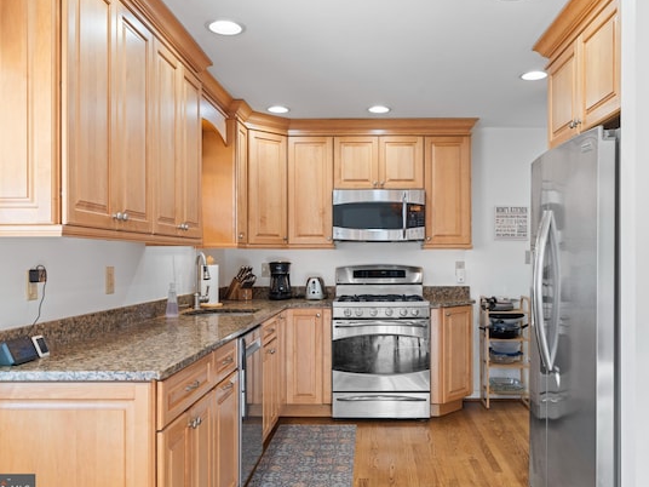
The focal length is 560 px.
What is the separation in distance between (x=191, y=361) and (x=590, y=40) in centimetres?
210

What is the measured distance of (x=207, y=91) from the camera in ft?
11.5

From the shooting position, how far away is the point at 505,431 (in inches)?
158

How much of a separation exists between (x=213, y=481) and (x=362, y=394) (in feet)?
6.90

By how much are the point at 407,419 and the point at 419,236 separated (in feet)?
4.76

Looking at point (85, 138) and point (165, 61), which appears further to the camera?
point (165, 61)

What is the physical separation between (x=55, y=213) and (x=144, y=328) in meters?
1.19

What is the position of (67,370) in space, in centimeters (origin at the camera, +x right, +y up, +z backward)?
(-80, -39, -176)

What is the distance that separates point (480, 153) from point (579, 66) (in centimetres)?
247

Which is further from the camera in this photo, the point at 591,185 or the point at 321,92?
the point at 321,92

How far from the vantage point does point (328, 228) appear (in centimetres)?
469

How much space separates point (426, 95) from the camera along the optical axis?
3.84 meters

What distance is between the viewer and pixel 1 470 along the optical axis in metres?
1.74

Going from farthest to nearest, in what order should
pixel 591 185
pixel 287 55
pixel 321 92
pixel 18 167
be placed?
pixel 321 92 → pixel 287 55 → pixel 591 185 → pixel 18 167

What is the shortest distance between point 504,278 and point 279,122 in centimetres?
236

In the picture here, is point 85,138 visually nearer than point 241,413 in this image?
Yes

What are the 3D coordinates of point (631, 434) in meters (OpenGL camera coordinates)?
(1.03, -0.64, -1.85)

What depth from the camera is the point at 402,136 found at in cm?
464

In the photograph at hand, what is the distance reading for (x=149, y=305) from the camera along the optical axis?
3.19 meters

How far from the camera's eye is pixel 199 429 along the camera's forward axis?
7.11ft

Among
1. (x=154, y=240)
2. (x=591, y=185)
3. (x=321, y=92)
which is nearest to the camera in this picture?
(x=591, y=185)

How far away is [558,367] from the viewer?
2370 millimetres

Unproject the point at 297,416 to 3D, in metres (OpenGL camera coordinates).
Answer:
(-0.21, -1.37, -4.45)
